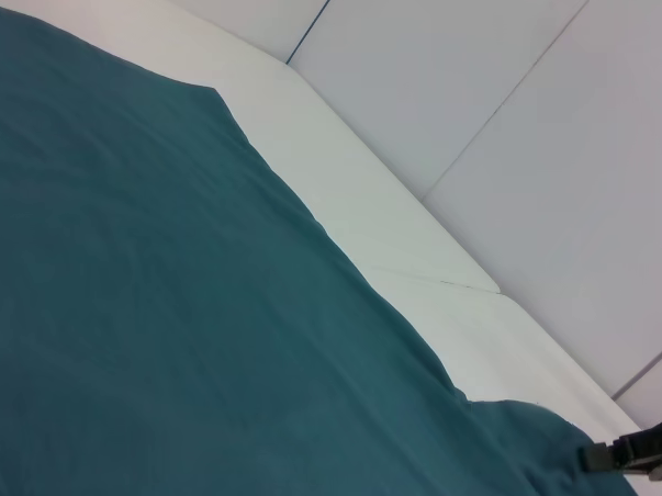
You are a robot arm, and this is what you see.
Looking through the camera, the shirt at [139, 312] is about 14 in away.
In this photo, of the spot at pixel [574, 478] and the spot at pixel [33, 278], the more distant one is the spot at pixel [574, 478].
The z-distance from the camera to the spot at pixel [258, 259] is 19 in.
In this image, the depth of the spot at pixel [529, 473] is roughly 19 in.
